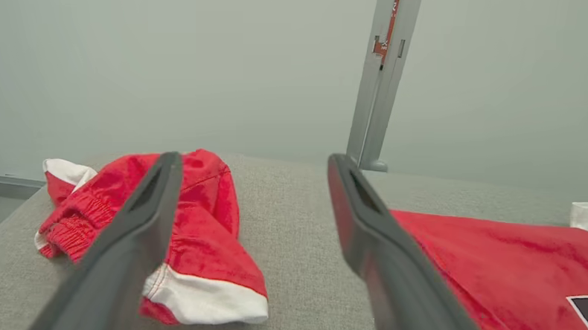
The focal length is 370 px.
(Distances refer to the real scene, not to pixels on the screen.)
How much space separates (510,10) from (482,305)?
61.8 cm

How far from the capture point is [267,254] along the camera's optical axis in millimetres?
329

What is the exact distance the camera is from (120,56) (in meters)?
0.717

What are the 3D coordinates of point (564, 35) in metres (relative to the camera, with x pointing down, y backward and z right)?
(-0.242, -0.715, 0.499)

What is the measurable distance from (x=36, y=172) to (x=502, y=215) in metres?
0.975

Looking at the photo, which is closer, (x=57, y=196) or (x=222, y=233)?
(x=222, y=233)

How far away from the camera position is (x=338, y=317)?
284 mm

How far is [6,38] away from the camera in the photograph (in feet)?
2.260

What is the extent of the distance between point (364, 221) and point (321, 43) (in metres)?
0.684

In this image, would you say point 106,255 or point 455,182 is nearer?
point 106,255

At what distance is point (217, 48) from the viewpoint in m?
0.716

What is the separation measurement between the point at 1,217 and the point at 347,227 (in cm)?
104.9

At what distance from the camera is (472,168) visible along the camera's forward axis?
33.32 inches

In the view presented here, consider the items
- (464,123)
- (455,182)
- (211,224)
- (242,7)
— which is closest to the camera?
(211,224)

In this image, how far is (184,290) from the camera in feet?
0.739

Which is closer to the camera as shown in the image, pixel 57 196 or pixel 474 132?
pixel 57 196

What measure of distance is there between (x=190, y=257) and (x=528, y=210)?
420 mm

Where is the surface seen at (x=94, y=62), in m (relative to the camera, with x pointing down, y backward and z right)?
(-0.222, -0.722, -0.429)

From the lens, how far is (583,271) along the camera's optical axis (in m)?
0.359

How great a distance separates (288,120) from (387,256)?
28.52 inches

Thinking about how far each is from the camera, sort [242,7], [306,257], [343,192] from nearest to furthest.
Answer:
[343,192]
[306,257]
[242,7]

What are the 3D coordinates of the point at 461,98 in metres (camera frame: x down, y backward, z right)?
(-0.136, -0.772, 0.333)

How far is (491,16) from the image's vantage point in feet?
2.297
